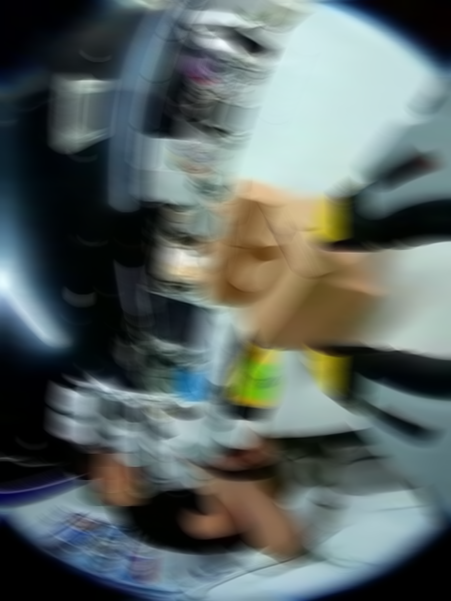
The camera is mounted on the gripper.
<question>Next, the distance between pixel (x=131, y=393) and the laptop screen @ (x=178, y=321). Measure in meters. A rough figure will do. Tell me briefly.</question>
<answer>About 1.5 m.</answer>
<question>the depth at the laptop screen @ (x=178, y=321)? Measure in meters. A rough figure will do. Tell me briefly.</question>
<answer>Roughly 0.8 m.</answer>
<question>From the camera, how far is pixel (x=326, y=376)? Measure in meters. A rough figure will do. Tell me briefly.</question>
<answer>Looks like 0.1 m.</answer>
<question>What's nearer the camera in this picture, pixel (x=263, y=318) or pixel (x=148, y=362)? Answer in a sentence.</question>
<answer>It's pixel (x=263, y=318).</answer>
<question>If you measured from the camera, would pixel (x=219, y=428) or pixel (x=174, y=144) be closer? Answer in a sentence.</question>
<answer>It's pixel (x=219, y=428).</answer>
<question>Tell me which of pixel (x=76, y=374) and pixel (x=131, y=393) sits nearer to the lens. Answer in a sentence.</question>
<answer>Pixel (x=131, y=393) is nearer.</answer>
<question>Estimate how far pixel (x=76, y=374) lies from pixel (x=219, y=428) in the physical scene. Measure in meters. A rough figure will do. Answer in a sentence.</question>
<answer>It comes to 3.9 m.</answer>
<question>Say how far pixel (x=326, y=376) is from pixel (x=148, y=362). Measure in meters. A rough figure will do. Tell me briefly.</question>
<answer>Close to 6.2 m.</answer>
